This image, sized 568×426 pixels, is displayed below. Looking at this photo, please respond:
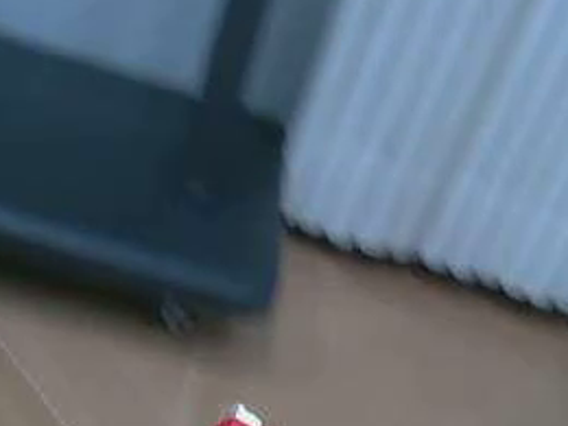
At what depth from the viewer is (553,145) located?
2.722 ft

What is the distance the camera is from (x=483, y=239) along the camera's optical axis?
0.862m

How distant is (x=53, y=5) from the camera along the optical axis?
900 millimetres

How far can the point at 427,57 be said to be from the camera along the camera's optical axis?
0.809 metres

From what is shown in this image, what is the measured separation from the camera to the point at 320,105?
0.825 metres

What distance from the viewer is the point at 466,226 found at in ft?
2.818

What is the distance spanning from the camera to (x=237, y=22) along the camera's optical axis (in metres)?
0.704

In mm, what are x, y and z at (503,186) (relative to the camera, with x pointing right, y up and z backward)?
(207, 22, -844)

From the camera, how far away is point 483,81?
0.821 m

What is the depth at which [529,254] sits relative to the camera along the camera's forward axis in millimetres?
864
